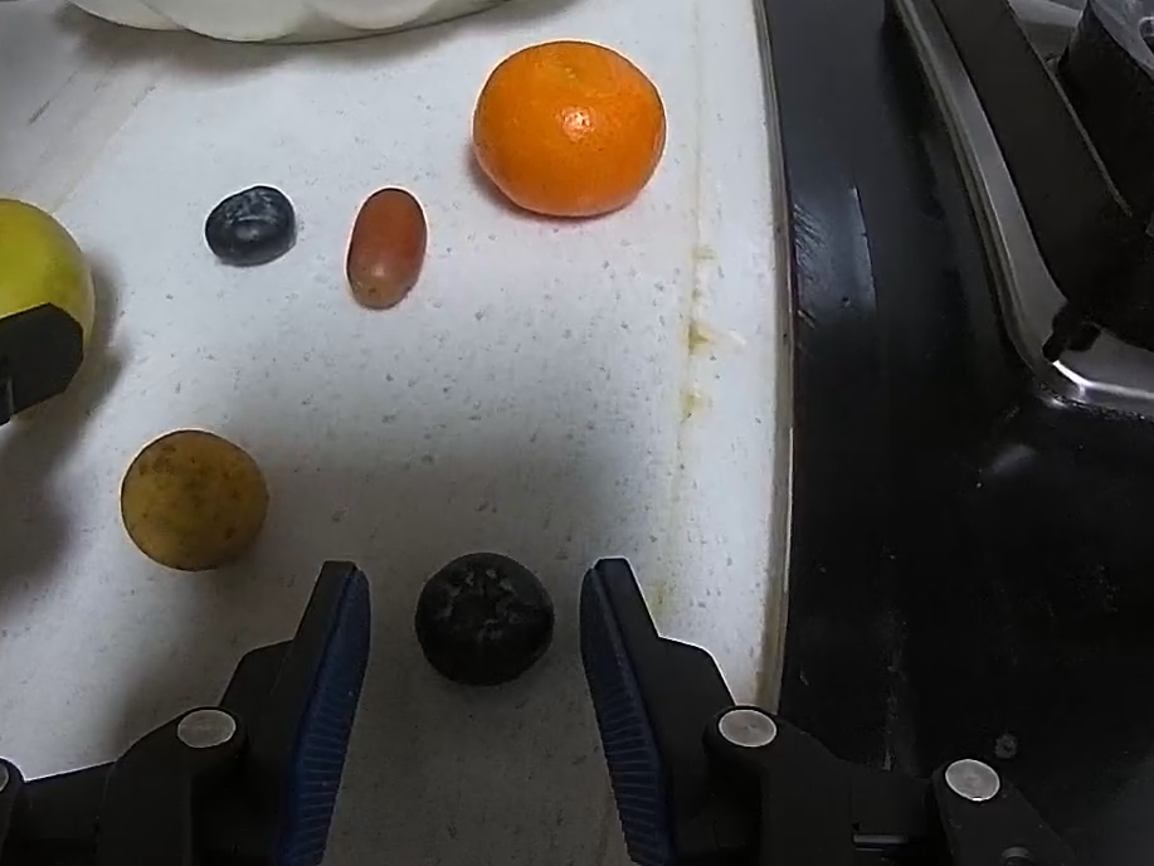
- Of the small dark berry at pixel (486, 622) and the yellow-brown fruit at pixel (194, 499), how many sit further right in the photo than the yellow-brown fruit at pixel (194, 499): none or one?
[A] one [B] none
- [A]
- Which way, right or left in the camera view, would the small dark berry at pixel (486, 622) need to slide to close the horizontal gap with the yellow-brown fruit at pixel (194, 499)?
[A] right [B] left
- [B]
